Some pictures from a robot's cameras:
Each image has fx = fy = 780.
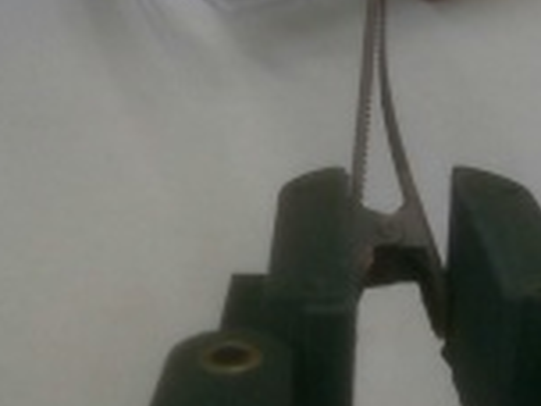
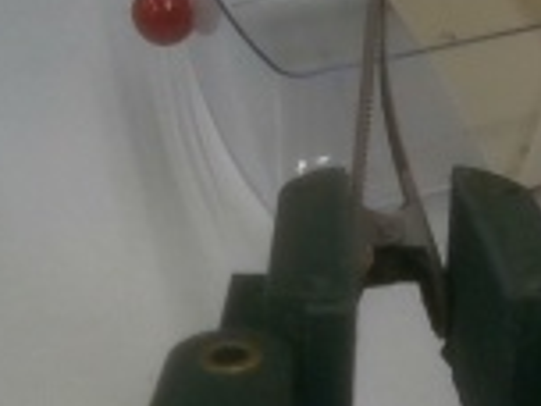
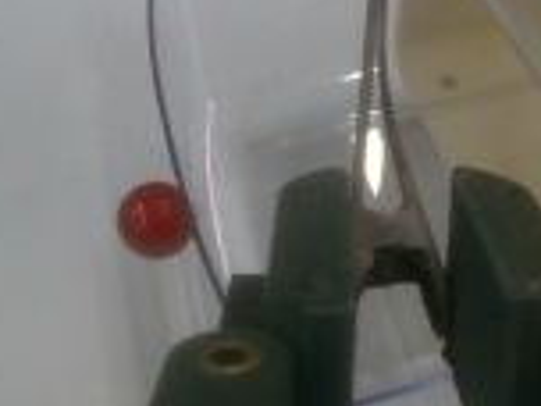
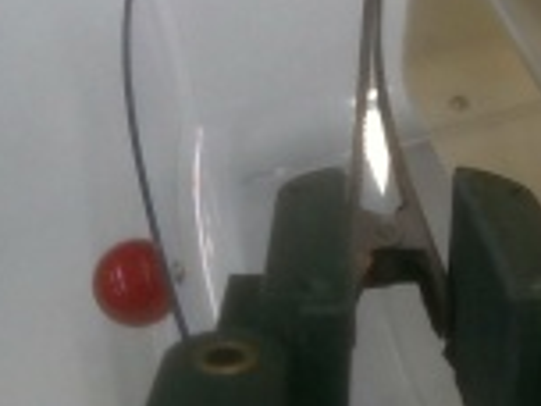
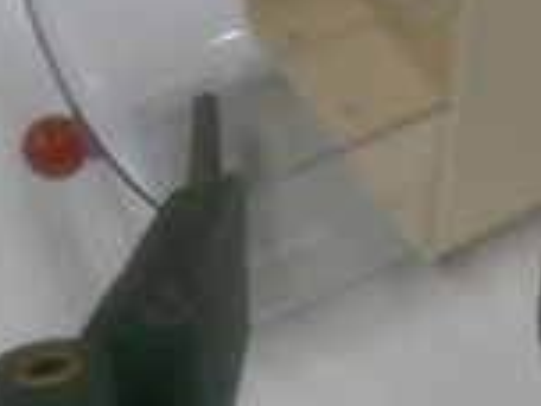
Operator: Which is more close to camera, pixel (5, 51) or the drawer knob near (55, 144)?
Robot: the drawer knob near (55, 144)
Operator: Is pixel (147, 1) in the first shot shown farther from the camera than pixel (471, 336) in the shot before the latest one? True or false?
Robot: true
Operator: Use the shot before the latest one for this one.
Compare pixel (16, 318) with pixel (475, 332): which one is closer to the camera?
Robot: pixel (475, 332)
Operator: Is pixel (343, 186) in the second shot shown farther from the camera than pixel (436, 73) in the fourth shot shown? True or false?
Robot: false
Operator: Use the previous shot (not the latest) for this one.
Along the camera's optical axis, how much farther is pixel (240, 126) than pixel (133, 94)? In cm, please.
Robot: about 8 cm
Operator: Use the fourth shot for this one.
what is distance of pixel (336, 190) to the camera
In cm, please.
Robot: about 10 cm
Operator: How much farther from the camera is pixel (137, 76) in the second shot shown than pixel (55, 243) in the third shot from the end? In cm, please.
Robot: 4 cm
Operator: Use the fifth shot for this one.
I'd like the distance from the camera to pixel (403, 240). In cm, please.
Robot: about 24 cm
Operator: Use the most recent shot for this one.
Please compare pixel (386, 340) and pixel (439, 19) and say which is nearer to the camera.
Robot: pixel (439, 19)
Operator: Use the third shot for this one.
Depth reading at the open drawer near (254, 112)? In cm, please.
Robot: about 25 cm
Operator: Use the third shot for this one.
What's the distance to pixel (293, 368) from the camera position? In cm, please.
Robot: about 7 cm
